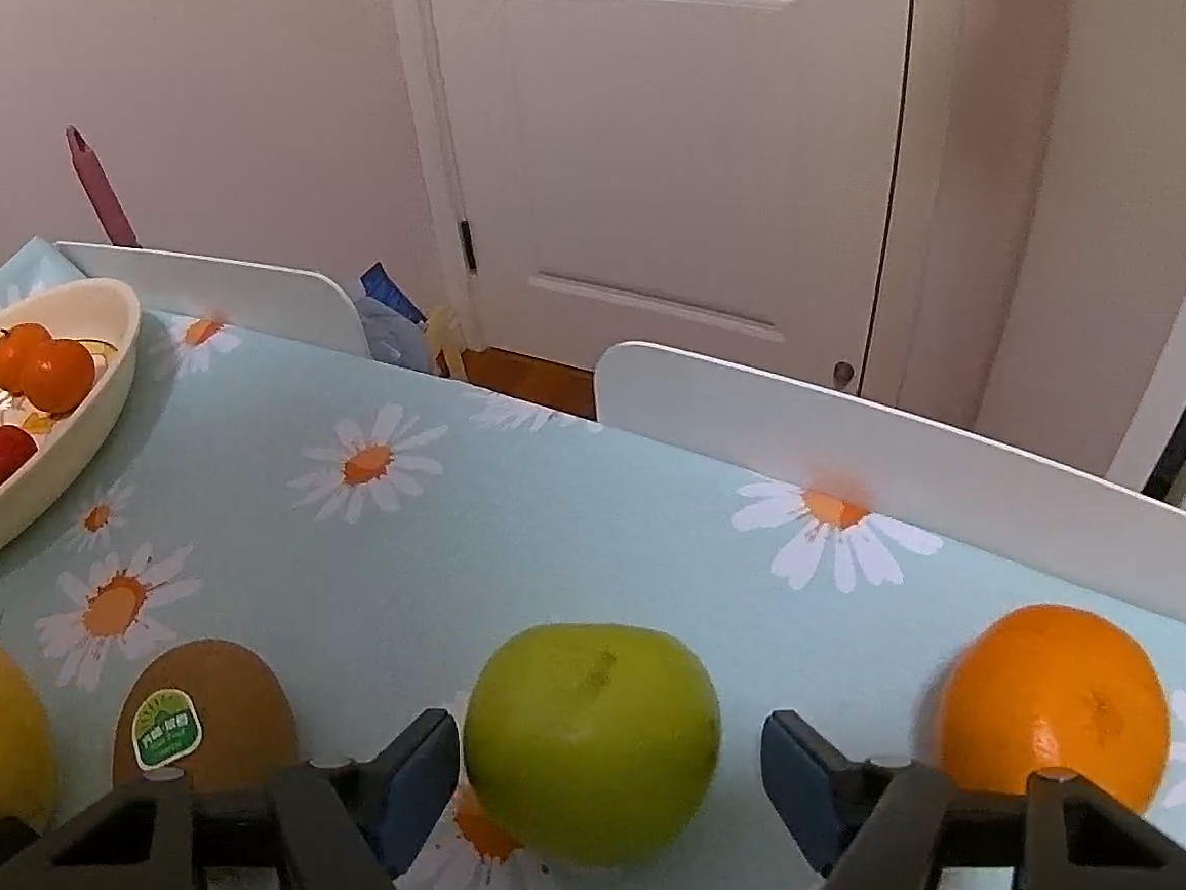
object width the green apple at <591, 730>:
4.4 centimeters
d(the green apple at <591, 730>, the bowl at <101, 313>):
34.6 centimeters
